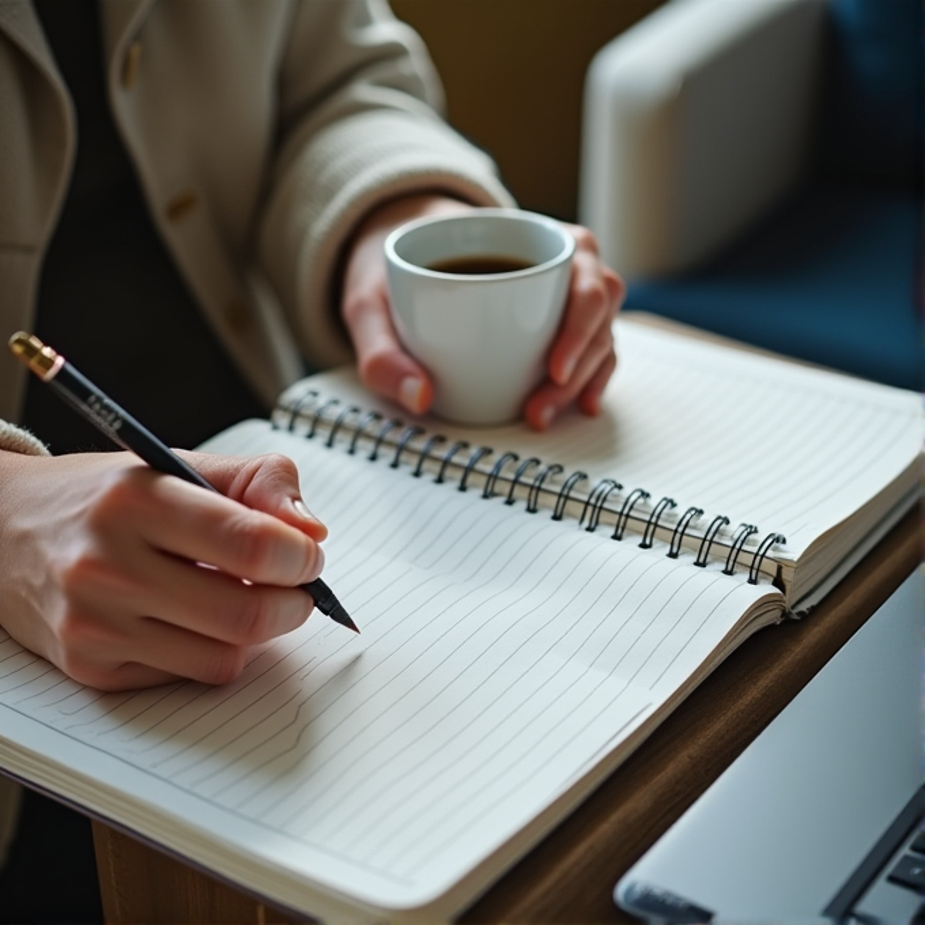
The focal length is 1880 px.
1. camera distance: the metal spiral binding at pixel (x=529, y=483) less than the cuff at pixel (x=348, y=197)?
Yes.
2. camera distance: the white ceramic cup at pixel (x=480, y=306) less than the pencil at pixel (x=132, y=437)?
No.
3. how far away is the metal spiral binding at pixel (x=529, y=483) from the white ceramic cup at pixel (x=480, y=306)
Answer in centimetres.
About 7.7 centimetres.
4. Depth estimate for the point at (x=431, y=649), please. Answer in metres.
About 0.660 metres.
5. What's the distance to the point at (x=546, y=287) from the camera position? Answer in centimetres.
About 77.5 centimetres.
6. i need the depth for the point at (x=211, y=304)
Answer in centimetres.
About 95.6 centimetres.
